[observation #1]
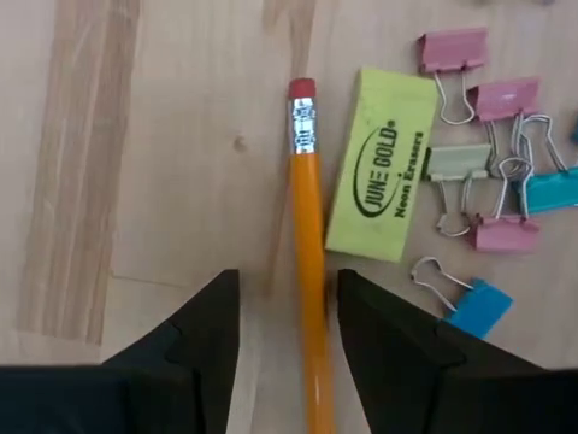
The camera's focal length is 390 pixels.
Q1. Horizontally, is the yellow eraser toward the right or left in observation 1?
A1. Right

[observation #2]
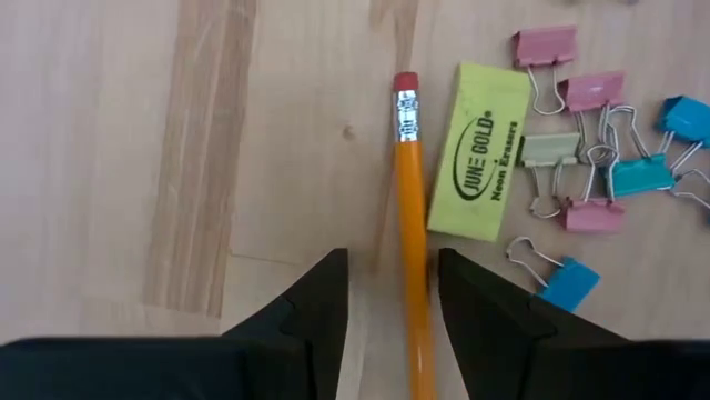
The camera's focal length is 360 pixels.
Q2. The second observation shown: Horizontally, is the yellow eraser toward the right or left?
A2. Right

